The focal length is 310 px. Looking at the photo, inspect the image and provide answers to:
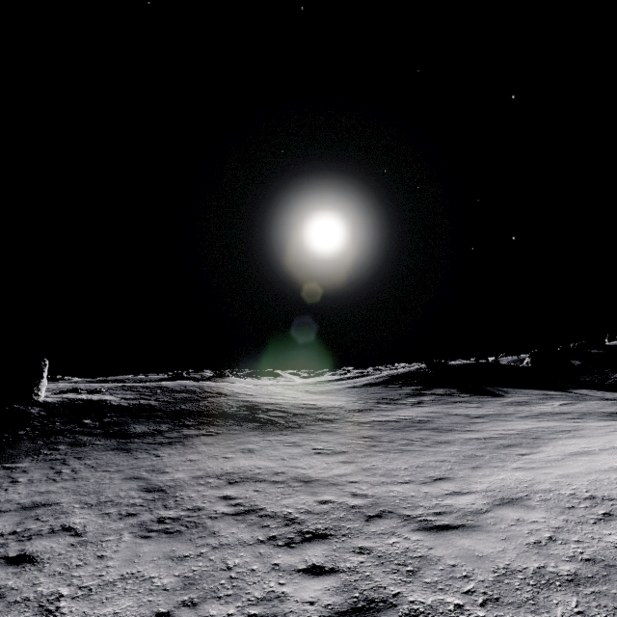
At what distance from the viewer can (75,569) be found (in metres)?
5.47

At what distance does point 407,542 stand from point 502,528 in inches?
64.1

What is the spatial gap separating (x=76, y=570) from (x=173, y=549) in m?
1.57

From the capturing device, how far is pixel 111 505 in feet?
26.6

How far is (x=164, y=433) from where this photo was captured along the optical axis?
1591cm

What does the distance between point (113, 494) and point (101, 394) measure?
19.0m

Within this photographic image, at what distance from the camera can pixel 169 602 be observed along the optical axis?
448 centimetres

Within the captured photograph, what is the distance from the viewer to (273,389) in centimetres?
3158

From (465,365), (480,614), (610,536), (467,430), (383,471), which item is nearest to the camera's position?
(480,614)

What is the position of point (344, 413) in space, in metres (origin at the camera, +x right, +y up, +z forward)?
(2.27, -6.57, 19.38)

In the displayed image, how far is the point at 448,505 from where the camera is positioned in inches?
261

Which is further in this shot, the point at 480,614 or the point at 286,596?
the point at 286,596

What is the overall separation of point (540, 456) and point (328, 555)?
7.40 meters

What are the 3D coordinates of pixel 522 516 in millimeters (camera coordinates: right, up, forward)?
(3872, -3767, 5594)

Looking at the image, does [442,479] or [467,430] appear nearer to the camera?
[442,479]

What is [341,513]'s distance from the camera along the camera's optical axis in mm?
6824

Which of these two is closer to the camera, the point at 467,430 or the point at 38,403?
the point at 467,430

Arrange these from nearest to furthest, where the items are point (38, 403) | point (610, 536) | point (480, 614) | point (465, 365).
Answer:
point (480, 614), point (610, 536), point (38, 403), point (465, 365)

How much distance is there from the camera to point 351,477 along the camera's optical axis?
354 inches

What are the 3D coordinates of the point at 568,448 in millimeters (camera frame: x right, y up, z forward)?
(7777, -4199, 9234)

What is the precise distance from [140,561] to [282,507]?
3.04 meters

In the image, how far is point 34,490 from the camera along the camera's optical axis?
9.49 meters

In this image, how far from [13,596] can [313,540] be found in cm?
486
